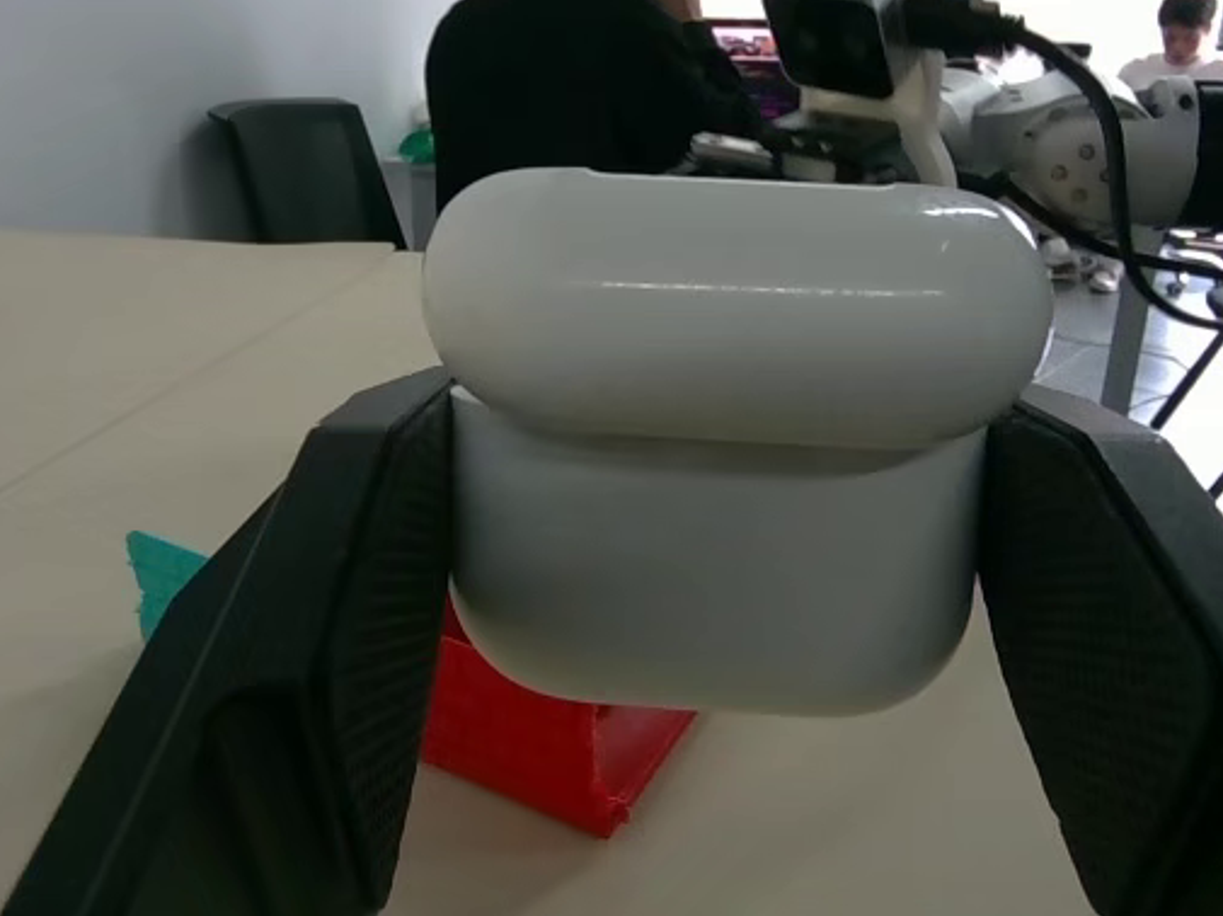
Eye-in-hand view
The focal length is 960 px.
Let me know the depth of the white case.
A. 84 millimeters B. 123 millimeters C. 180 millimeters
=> A
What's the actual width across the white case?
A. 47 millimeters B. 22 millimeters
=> A
